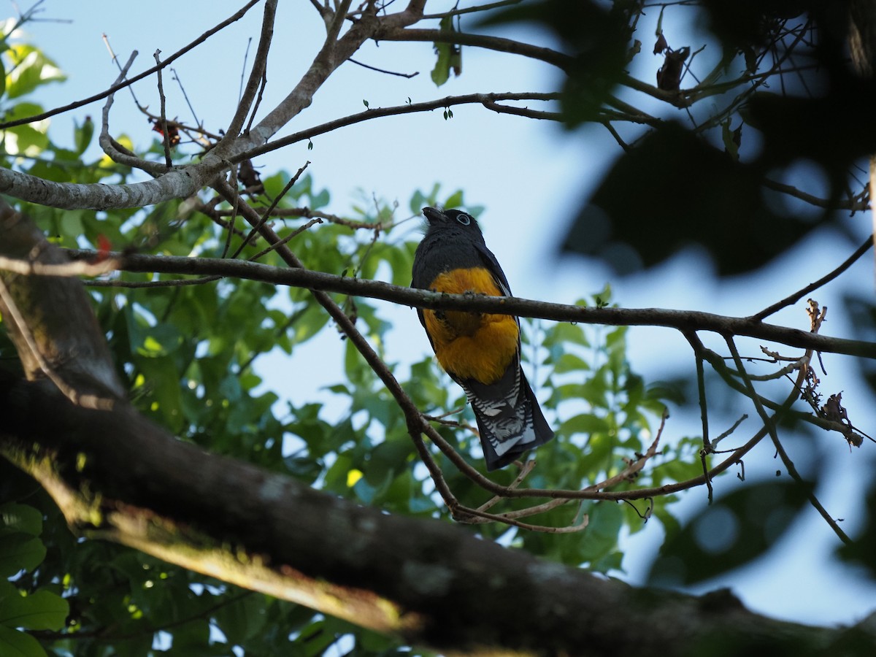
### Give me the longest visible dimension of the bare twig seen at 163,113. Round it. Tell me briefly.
Probably 11 centimetres.

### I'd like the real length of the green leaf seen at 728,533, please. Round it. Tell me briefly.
I'd say 10 centimetres.

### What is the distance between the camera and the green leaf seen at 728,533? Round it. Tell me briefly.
68 centimetres.

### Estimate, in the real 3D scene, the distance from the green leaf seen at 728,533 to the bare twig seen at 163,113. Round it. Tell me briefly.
Around 76 centimetres, point to point.

